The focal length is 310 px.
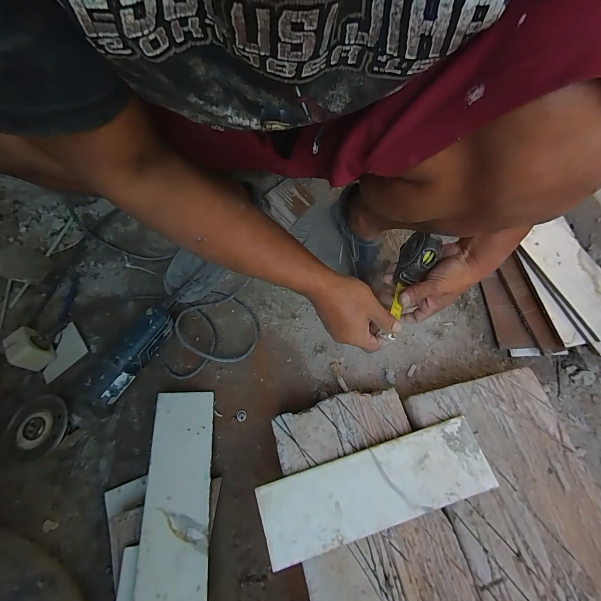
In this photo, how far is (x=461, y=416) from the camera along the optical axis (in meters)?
0.44

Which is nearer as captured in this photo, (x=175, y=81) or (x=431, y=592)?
(x=175, y=81)

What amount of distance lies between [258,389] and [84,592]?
1.144 feet

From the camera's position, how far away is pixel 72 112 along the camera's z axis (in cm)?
19.4

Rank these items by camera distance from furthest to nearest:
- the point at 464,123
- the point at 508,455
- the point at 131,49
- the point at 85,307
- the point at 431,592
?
the point at 85,307, the point at 508,455, the point at 431,592, the point at 464,123, the point at 131,49

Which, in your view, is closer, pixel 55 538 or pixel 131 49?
pixel 131 49

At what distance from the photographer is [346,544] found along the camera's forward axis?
38.5cm

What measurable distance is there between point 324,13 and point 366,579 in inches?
20.77

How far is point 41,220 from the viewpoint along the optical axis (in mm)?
693

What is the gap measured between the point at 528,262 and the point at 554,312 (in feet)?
0.32

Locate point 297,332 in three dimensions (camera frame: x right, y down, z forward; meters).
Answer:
(-0.006, 0.061, 0.583)

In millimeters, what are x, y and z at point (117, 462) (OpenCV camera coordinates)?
(-299, 265, 502)

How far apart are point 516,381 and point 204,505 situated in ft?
1.64

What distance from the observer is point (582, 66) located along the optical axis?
14.1cm

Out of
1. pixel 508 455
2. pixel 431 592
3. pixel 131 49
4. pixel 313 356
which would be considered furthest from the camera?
pixel 313 356

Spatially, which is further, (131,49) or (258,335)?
(258,335)

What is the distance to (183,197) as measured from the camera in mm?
286

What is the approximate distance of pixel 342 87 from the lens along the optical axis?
18.6cm

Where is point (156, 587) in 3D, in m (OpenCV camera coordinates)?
(-0.186, 0.370, 0.396)

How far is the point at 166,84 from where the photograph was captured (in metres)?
0.18

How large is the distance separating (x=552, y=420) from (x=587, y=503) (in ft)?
0.33

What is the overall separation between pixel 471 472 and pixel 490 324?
274mm

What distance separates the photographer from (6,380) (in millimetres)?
563
